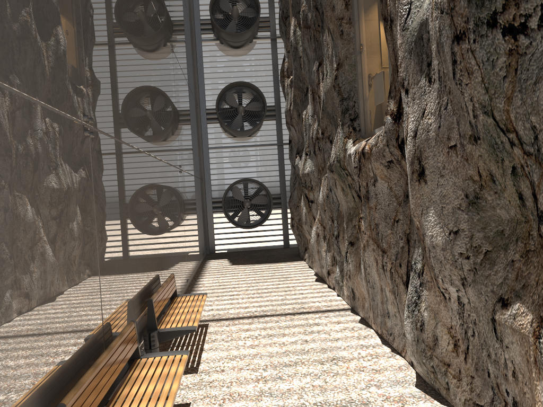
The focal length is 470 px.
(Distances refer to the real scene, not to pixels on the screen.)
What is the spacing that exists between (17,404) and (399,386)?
3320 millimetres

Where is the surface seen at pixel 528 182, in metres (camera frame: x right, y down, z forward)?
(1.58, -0.13, 2.88)

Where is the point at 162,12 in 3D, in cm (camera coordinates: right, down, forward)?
(-201, -351, 866)

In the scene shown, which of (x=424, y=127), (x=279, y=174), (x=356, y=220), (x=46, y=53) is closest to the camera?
(x=46, y=53)

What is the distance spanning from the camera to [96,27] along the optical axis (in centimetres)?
422

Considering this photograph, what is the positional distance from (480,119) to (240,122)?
12.4 m

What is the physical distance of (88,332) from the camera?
349 cm

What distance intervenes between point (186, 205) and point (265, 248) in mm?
6222

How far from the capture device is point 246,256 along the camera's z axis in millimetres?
14731

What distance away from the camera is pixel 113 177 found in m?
4.48

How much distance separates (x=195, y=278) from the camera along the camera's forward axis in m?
11.2

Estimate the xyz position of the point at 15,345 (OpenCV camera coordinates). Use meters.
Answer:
(-1.29, 0.72, 2.37)

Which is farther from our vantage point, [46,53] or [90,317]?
[90,317]

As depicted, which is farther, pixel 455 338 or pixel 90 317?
pixel 455 338

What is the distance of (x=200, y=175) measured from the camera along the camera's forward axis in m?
15.1

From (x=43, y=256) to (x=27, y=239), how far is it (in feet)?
0.75

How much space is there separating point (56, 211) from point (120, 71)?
251 cm

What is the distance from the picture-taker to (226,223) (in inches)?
639

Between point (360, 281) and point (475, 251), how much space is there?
3.30 metres

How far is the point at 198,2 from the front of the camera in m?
15.9

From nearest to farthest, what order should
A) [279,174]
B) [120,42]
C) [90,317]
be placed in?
[90,317] < [120,42] < [279,174]

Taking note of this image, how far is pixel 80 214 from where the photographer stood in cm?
348

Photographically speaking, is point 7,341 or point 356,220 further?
point 356,220
